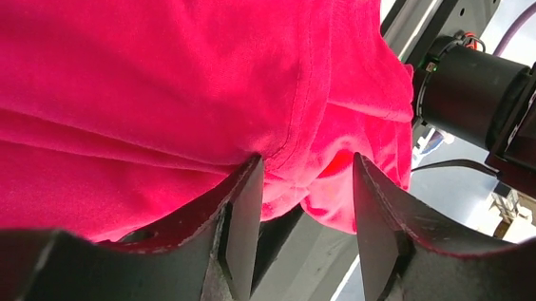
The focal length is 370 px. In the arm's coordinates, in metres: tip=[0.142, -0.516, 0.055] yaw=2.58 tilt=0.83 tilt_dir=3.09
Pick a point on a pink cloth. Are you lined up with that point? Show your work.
Pink cloth: pixel (188, 30)
Spot straight below the gripper: (290, 155)
Offset right in the image ≈ -0.027 m
Offset up in the image ≈ 0.055 m
Image right, in the arm's axes = (cos(yaw), sin(yaw)) = (cos(2.58), sin(2.58)) = (-0.846, 0.533)
Image up, in the arm's axes = (-sin(yaw), cos(yaw)) = (-0.533, -0.846)
Move = offset right · image right + offset up · image up = -0.027 · (-0.846, 0.533) + 0.055 · (-0.533, -0.846) = (-0.006, -0.061) m
Goal = tip + move = (0.142, -0.516) + (-0.006, -0.061) = (0.136, -0.577) m
Length of the move = √((-0.006)² + (-0.061)²) = 0.061 m
Lined up (within 0.02 m)? 0.061 ≥ 0.02, so no
